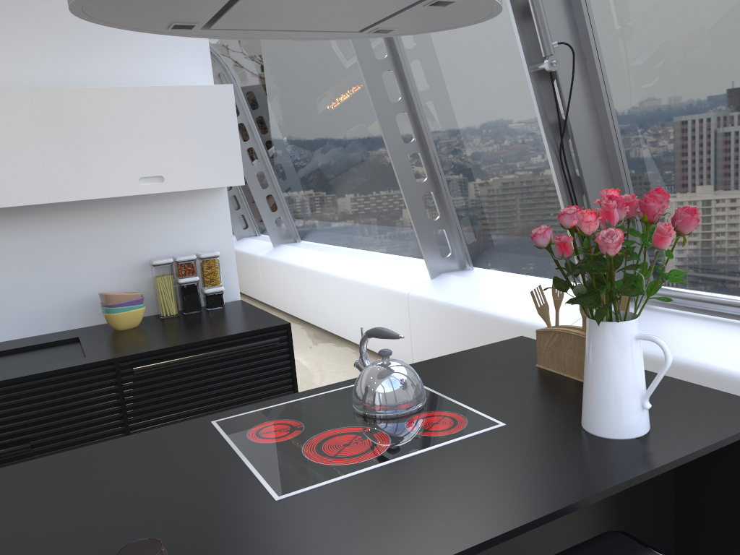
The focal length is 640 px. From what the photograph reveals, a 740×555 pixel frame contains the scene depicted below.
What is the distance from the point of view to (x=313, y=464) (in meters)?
1.55

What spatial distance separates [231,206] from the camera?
9049 mm

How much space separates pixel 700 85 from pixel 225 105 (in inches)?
86.9

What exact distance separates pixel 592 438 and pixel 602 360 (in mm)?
195

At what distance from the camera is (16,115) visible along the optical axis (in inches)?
112

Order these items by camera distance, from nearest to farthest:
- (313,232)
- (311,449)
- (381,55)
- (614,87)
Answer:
(311,449)
(614,87)
(381,55)
(313,232)

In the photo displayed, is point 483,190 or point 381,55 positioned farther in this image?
point 381,55

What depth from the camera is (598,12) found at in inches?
115

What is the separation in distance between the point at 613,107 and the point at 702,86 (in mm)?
467

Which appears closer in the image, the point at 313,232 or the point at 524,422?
the point at 524,422

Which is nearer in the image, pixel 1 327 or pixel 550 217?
pixel 1 327

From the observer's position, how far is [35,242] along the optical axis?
3.25 metres

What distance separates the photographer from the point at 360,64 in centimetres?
428

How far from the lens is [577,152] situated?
312 cm

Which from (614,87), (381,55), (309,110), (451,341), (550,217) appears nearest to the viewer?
(614,87)

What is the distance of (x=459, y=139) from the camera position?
4.23 meters

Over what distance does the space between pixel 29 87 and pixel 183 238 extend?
106cm

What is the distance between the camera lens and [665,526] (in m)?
1.95

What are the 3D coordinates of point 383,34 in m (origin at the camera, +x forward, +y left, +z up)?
(1.92, -0.04, 0.73)

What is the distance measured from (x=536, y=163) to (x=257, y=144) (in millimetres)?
4543

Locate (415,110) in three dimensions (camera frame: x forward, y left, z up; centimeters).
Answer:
(447, -32, 117)

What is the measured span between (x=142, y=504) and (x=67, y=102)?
2.19 m

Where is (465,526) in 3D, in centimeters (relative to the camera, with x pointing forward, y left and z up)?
(123, -18, -48)
